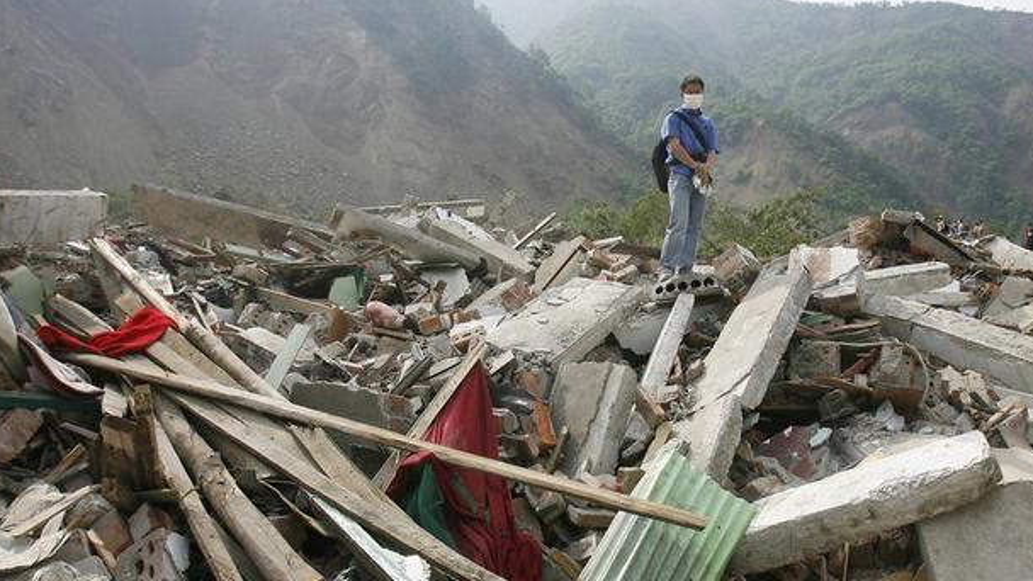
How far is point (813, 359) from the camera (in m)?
4.492
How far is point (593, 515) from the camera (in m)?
3.248
